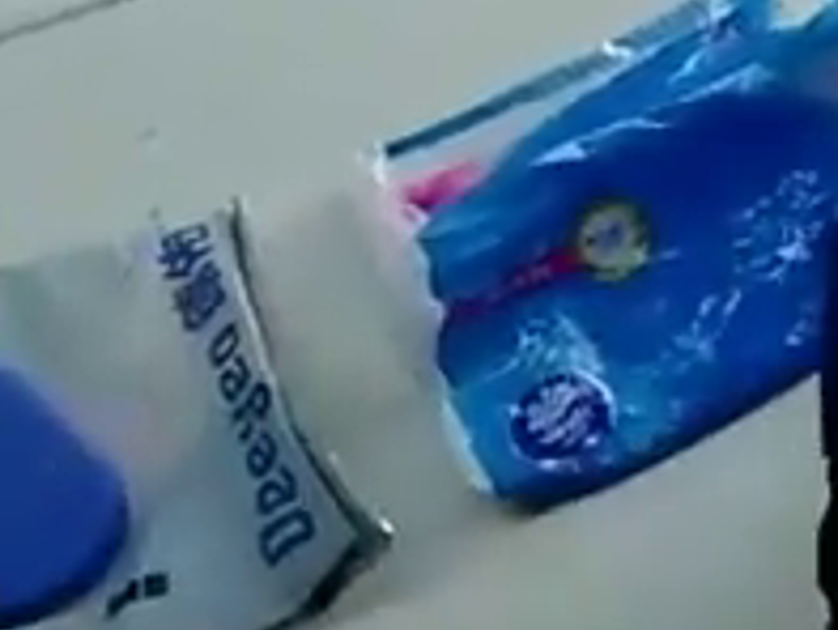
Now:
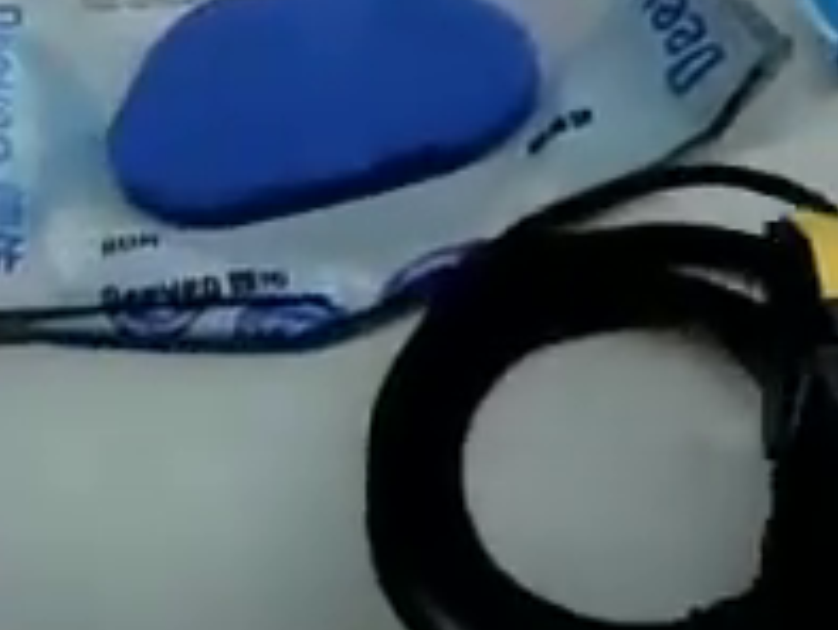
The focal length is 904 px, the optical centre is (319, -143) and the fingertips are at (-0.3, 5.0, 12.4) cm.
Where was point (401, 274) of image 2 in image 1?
out of view
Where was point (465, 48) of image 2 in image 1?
[41, 481]
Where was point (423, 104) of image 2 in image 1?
out of view
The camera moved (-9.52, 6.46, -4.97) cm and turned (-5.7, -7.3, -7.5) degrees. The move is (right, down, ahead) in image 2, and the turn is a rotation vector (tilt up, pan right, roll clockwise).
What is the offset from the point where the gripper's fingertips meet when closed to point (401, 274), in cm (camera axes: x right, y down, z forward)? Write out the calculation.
Match in image 1: out of view, so can't triangulate
Depth ≈ 18.0 cm
Right of the camera ≈ 1.8 cm
Down from the camera ≈ 9.0 cm
Offset = (right, down, depth) - fingertips = (1.8, 9.0, 18.0) - (-0.3, 5.0, 12.4) = (2.1, 4.0, 5.6) cm
Is that point where the fingertips would close? no
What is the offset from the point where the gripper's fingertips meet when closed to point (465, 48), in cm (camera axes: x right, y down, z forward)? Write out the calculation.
Match in image 1: (41, 481)
Lens distortion: too large to triangulate
Depth ≈ 22.6 cm
Right of the camera = (x - centre x) × depth / focal length = (465 - 319) × 22.6 / 904 = 3.7 cm
Down from the camera = (y - centre y) × depth / focal length = (48 - (-143)) × 22.6 / 904 = 4.8 cm
Offset = (right, down, depth) - fingertips = (3.7, 4.8, 22.6) - (-0.3, 5.0, 12.4) = (4.0, -0.2, 10.2) cm
Is that point where the fingertips would close? no
